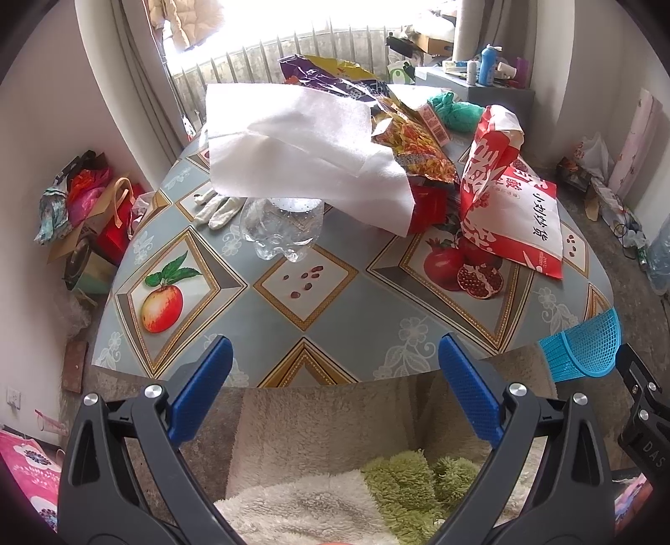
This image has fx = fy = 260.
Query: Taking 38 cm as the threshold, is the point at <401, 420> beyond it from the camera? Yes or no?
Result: No
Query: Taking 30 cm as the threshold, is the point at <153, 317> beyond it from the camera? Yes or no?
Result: No
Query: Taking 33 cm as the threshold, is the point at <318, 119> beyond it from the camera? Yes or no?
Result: No
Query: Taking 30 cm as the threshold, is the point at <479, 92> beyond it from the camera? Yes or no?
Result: Yes
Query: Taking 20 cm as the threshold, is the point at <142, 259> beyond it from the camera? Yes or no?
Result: Yes
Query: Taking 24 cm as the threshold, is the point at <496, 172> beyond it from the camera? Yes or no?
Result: No
